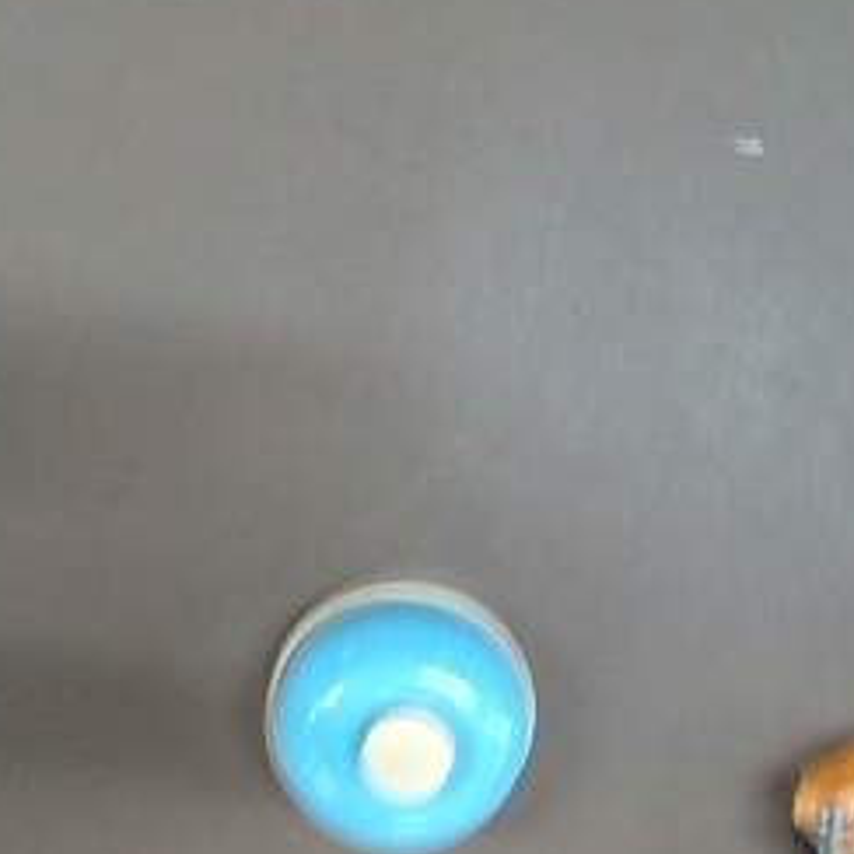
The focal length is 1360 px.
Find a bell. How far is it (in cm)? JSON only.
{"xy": [400, 715], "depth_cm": 29.4}
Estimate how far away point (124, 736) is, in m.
0.34
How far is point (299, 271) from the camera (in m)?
0.32
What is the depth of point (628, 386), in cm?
31.6
